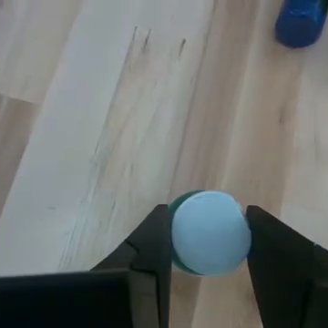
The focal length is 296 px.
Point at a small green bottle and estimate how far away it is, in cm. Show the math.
Position in the image: (209, 233)
Opposite edges: (206, 190), (214, 276)
Apparent size = sqrt((214 - 206)^2 + (276 - 190)^2) = 86 px
Real size: about 2.7 cm
Depth = focal length * real size / apparent size = 296 * 2.7 / 86 = 9.3 cm
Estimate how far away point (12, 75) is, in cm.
20.2
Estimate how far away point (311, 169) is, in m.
0.21
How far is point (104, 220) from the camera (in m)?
0.19
